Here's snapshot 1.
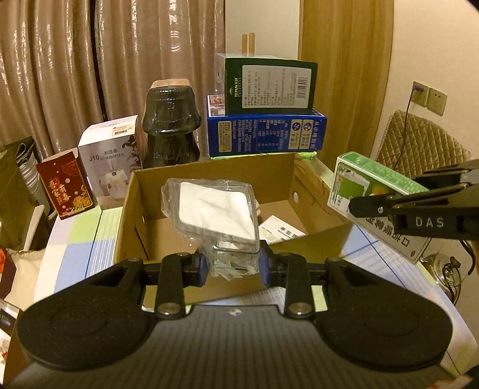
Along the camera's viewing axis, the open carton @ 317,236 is twenty-eight centimetres out.
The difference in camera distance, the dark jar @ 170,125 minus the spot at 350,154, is twenty-one centimetres.
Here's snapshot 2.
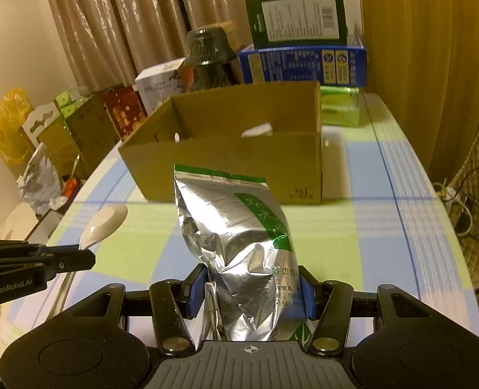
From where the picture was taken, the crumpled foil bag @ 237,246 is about thirteen centimetres away.
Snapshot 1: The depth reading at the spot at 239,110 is forty-six centimetres.
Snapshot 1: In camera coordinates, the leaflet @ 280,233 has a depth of forty-one centimetres.
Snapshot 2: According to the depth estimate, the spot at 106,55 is one hundred forty-eight centimetres from the camera.
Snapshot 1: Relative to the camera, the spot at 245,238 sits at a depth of fourteen centimetres.
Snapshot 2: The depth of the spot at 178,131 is sixty centimetres.
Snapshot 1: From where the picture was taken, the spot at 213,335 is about five centimetres away.
